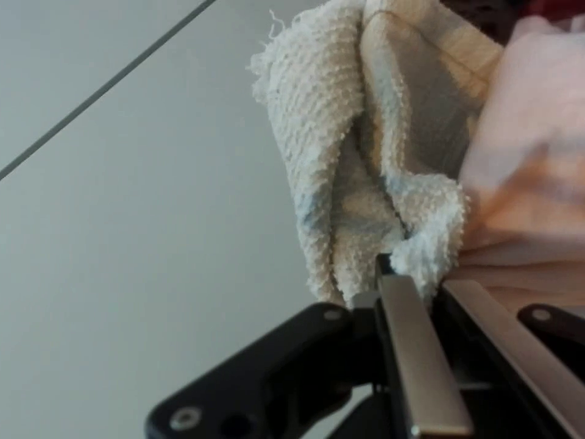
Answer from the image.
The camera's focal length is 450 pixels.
### Can you tell how far the point at x=206, y=417 is from the camera?
about 81 mm

### Which object, the point at x=245, y=294 or the point at x=460, y=410, has more distance to the camera?
the point at x=245, y=294

### Depth to the point at x=133, y=178, please.
about 610 mm

### Looking at this photo, what's the depth of the point at x=504, y=335?
about 102 mm

